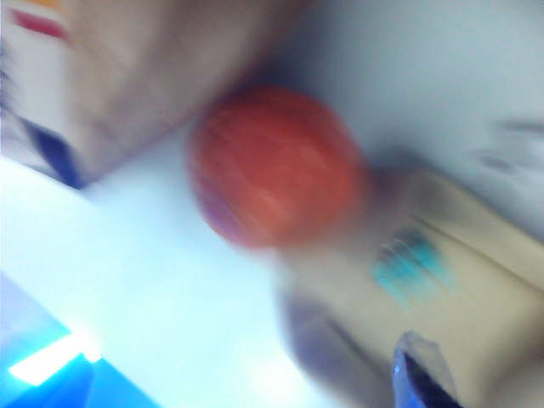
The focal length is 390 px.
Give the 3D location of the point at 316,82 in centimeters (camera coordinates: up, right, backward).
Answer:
(6.7, 2.2, -21.6)

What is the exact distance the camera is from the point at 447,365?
212mm

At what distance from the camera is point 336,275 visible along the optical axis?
0.221m

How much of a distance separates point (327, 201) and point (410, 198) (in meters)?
0.066

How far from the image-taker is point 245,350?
233mm

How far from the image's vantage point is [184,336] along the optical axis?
0.239m

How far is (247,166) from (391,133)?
3.57 inches

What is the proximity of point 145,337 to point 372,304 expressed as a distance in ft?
0.461

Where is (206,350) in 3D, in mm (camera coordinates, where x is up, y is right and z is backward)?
(-90, -43, -237)

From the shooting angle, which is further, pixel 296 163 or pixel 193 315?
pixel 193 315

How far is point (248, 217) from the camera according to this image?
0.556ft

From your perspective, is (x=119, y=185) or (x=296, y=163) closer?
(x=296, y=163)

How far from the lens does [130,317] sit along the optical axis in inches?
9.59

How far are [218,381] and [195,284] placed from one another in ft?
0.199

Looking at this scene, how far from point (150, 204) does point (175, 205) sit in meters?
0.016

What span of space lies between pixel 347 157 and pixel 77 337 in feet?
0.679

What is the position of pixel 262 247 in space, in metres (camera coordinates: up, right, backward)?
(-0.020, -0.007, -0.174)

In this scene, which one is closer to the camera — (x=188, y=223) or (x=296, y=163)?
(x=296, y=163)

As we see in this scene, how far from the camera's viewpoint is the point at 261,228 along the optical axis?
169 mm

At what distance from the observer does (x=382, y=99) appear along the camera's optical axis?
0.212m

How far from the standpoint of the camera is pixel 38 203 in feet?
0.817
